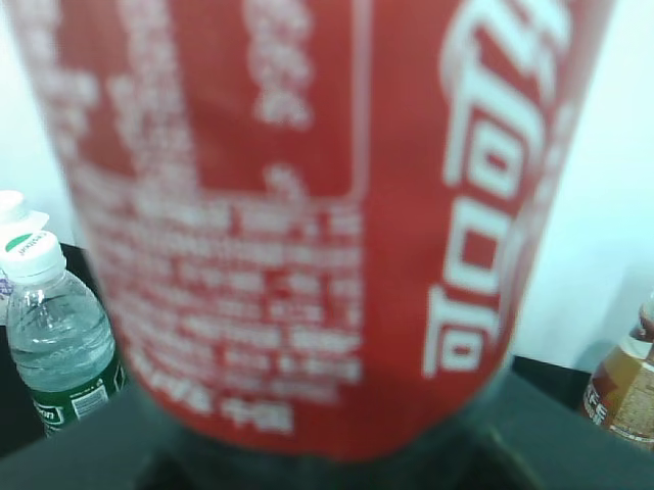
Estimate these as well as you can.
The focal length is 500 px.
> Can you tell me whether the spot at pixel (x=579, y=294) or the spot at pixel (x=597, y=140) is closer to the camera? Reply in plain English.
Of the spot at pixel (x=579, y=294) and the spot at pixel (x=597, y=140), the camera is closer to the spot at pixel (x=597, y=140).
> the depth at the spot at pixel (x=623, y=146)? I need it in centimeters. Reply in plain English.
As far as I can tell, the spot at pixel (x=623, y=146) is 33.4 cm from the camera.
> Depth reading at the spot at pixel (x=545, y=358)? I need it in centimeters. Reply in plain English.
The camera is separated from the spot at pixel (x=545, y=358) by 43.4 cm.
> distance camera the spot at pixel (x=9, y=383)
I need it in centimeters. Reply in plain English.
The depth at the spot at pixel (x=9, y=383) is 39.5 cm.
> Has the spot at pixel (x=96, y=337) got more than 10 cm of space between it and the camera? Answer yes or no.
Yes.
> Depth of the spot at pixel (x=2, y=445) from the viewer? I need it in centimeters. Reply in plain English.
The depth of the spot at pixel (x=2, y=445) is 35.5 cm.
